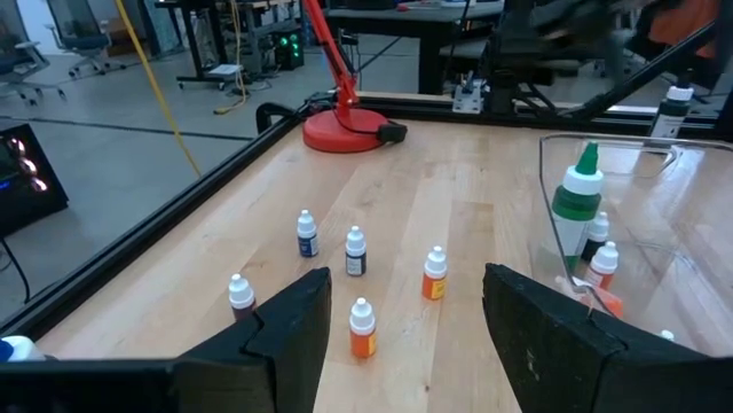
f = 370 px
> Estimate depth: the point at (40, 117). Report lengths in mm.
Depth: 3275 mm.
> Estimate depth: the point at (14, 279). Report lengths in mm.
Depth: 1510 mm.
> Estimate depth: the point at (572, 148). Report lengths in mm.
Depth: 562 mm.
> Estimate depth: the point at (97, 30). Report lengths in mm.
Depth: 4105 mm.
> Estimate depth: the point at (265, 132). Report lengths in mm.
Depth: 614 mm.
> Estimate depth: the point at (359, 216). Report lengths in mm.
Depth: 422 mm.
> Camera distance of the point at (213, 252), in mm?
The depth is 373 mm.
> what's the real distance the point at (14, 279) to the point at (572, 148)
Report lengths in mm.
About 2042 mm.
